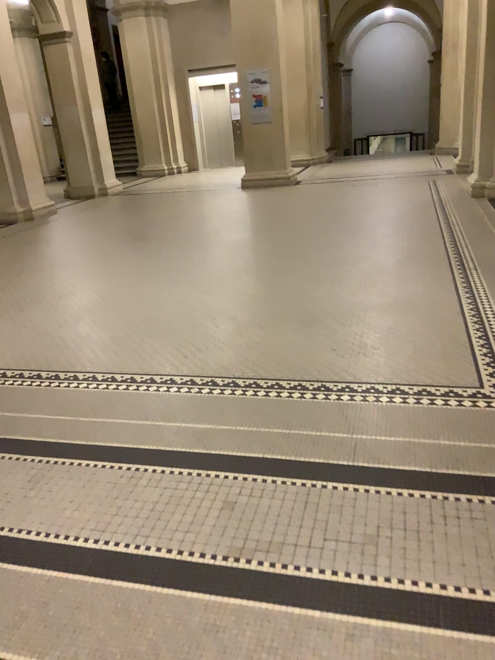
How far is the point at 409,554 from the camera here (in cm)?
177

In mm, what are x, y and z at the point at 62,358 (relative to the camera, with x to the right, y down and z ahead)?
(-1199, 231, 3555)

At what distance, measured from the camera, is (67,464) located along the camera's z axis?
2.45 metres

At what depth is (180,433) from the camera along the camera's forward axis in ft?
8.51

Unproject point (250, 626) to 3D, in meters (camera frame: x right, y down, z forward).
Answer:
(0.01, 0.87, 1.57)

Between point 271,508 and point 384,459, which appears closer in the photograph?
point 271,508

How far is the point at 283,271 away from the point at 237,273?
1.39ft

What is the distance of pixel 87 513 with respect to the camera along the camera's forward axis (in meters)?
2.11

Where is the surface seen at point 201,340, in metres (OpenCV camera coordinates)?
(-0.30, 0.12, 3.62)

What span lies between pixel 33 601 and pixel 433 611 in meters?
1.22

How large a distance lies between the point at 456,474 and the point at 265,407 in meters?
0.97

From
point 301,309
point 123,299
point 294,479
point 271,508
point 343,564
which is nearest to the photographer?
point 343,564

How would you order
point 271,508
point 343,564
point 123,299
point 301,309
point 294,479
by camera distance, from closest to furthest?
point 343,564
point 271,508
point 294,479
point 301,309
point 123,299

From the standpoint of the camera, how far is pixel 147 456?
2.44m

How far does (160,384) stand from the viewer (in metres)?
3.09

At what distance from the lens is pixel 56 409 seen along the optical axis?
2920 mm

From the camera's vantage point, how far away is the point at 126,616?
5.39 ft

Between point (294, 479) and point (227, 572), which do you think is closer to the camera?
point (227, 572)

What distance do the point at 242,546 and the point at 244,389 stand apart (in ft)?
3.75

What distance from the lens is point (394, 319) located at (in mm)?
3635

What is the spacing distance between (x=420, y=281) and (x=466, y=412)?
6.59 feet

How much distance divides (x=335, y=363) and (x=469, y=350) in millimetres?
758
